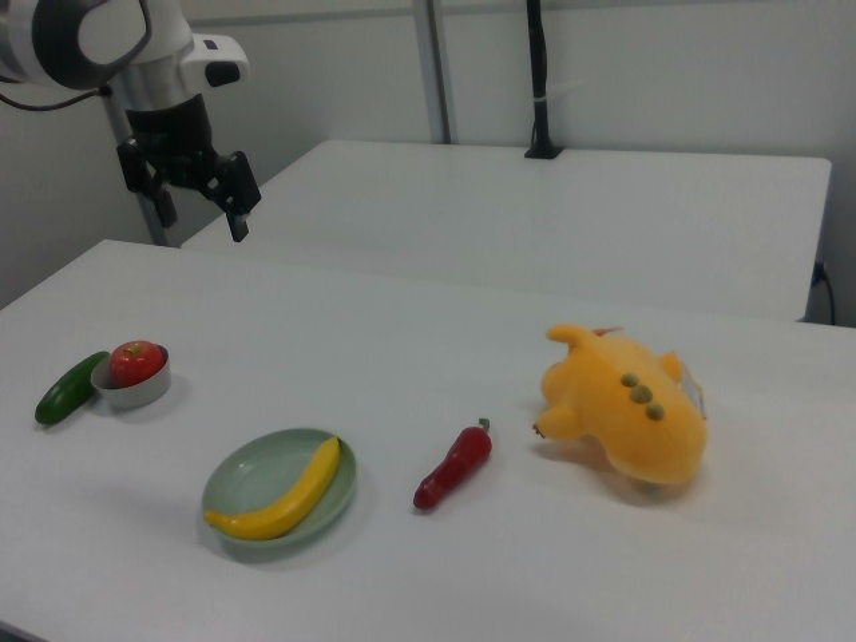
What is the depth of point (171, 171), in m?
0.848
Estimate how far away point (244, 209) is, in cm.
84.6
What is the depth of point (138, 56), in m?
0.724
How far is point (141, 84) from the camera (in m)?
0.742
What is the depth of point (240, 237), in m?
0.888
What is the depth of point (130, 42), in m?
0.673
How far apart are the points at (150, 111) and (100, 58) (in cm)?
13.8
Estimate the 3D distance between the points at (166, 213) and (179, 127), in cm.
14.8
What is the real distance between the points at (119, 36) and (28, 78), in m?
0.081
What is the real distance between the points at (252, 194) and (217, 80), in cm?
12.5
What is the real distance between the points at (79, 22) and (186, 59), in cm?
13.1
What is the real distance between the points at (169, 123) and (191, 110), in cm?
2.6
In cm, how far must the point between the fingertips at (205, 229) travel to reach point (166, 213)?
4.7
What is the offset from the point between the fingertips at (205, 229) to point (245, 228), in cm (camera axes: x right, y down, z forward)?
5.0, 0.1, -2.4
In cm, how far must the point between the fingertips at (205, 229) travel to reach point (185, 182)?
7.1
